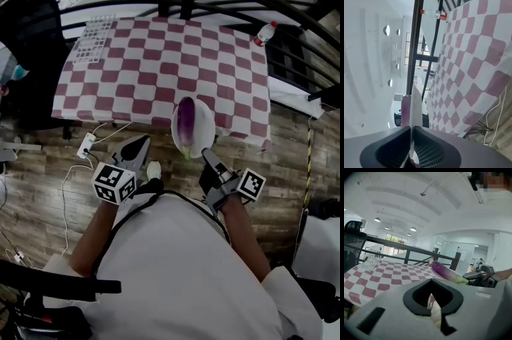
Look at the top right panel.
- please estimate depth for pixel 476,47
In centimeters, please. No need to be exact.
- 33 centimeters.
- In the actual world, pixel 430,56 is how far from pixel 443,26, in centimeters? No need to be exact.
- 35 centimeters.
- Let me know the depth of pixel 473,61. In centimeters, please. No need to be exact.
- 35 centimeters.
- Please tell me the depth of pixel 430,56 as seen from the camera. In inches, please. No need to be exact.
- 35 inches.
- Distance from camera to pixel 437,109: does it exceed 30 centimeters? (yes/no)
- Yes.
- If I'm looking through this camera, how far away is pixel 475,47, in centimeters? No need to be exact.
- 34 centimeters.
